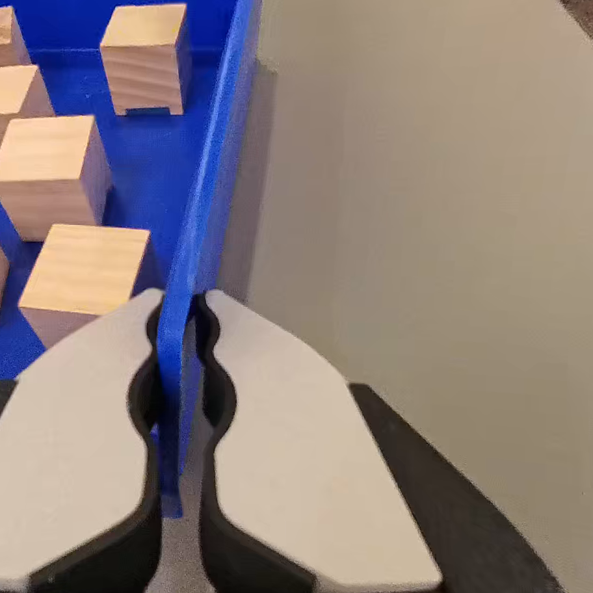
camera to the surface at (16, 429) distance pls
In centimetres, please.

The camera is separated from the surface at (16, 429) by 7.5cm.

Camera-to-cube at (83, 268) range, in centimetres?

The camera is separated from the cube at (83, 268) by 17.5cm.

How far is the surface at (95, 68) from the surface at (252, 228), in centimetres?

As the crow flies, the surface at (95, 68) to the surface at (252, 228) is 15.9cm.

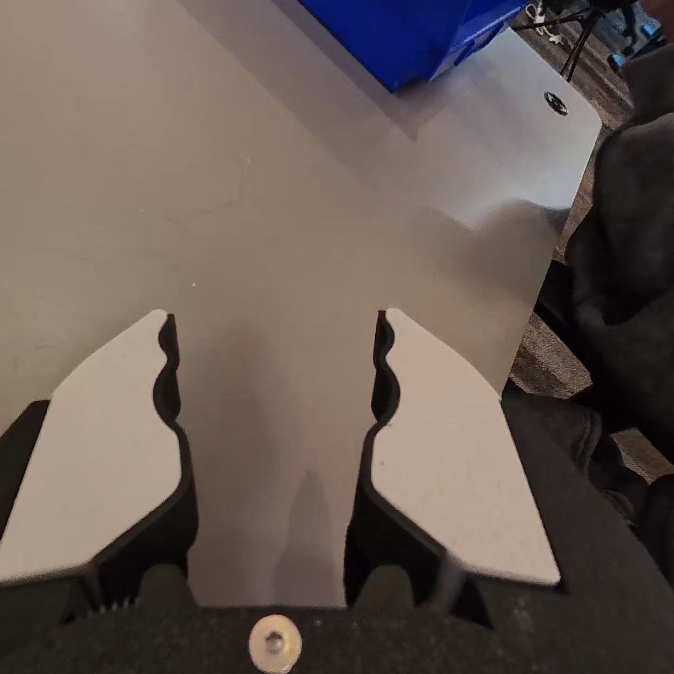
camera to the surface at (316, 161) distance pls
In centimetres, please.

The camera is separated from the surface at (316, 161) by 29.2cm.

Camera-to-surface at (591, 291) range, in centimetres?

The camera is separated from the surface at (591, 291) by 40.2cm.

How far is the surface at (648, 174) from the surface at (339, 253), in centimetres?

As the crow flies, the surface at (648, 174) to the surface at (339, 253) is 23.5cm.

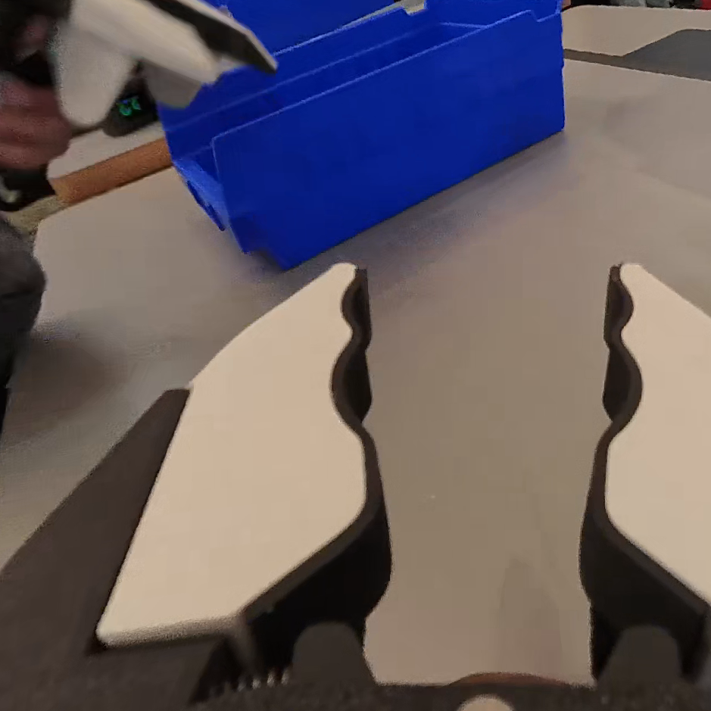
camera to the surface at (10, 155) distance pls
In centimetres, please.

The camera is separated from the surface at (10, 155) by 34.7cm.

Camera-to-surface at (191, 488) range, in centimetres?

The camera is separated from the surface at (191, 488) by 8.3cm.

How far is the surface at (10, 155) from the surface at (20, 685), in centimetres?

As the crow flies, the surface at (10, 155) to the surface at (20, 685) is 33.8cm.

